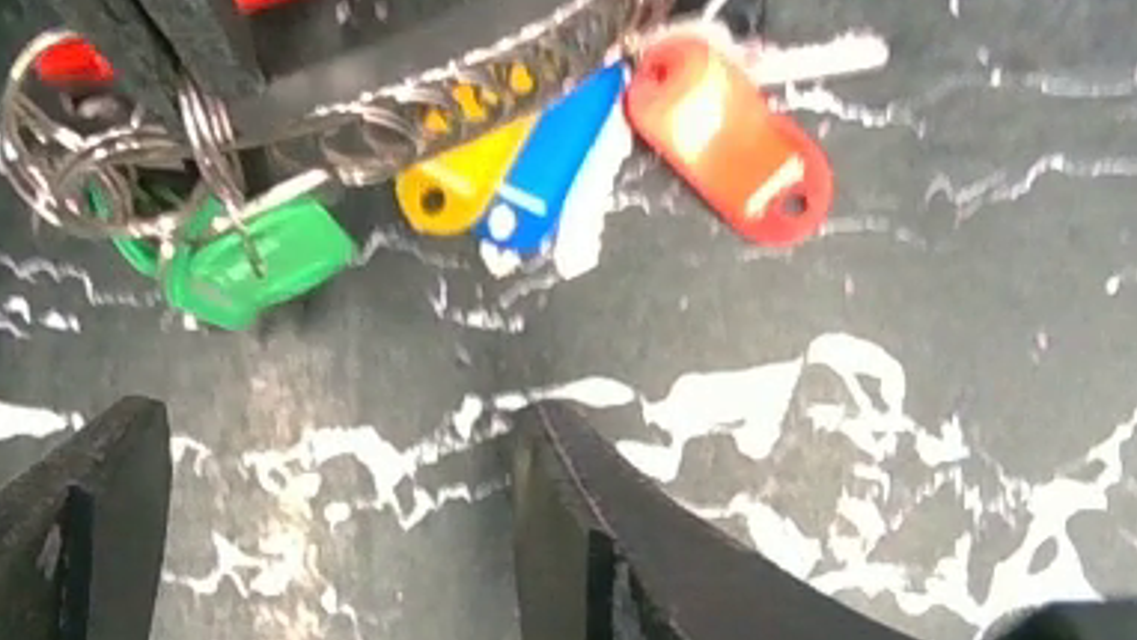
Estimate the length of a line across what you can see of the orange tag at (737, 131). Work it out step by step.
Physical size ≈ 2.2 cm
Endpoints: (688, 183), (766, 102)
Size in the image = √((766 - 688)² + (183 - 102)²) = 112 px
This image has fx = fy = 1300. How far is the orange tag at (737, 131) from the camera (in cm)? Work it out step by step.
Depth = focal length × physical size / size in the image = 1300 × 2.2 / 112 = 25.5 cm
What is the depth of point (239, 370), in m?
0.280
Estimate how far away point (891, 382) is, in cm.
26.1
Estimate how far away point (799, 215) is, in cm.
26.7
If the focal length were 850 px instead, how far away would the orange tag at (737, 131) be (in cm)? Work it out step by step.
Depth = focal length × physical size / size in the image = 850 × 2.2 / 112 = 16.7 cm
